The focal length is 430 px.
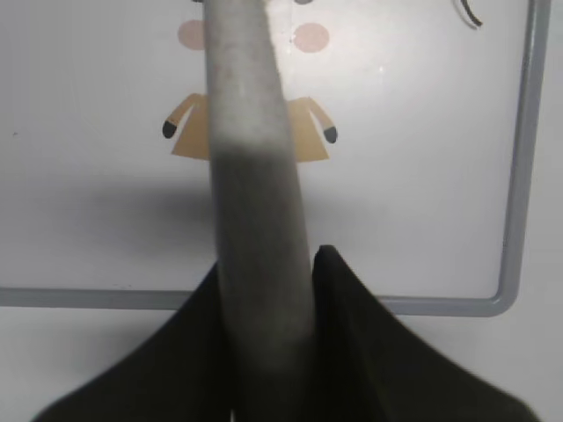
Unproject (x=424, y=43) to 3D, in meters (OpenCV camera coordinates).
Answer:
(0.053, -0.057, 0.162)

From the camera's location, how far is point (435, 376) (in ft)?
0.210

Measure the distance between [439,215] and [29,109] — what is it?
0.167m

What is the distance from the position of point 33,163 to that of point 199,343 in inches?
5.35

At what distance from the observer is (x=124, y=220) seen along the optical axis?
0.177 m

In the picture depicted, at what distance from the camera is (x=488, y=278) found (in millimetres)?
178

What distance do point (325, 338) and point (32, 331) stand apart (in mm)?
155

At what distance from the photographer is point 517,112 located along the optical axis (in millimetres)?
166

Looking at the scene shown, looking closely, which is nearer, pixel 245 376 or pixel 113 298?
pixel 245 376

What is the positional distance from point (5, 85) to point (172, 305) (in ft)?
0.358

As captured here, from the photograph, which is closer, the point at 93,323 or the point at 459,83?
the point at 459,83

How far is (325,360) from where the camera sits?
9.7cm

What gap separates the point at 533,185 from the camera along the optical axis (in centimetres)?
17.4

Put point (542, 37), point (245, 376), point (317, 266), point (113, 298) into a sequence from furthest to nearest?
1. point (113, 298)
2. point (542, 37)
3. point (317, 266)
4. point (245, 376)

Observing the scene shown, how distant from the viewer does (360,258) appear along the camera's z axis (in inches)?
6.99

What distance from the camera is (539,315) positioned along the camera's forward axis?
18.6 centimetres

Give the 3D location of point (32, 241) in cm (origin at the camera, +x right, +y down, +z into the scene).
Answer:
(-10.3, 1.9, 17.9)

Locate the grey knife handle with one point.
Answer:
[255,176]
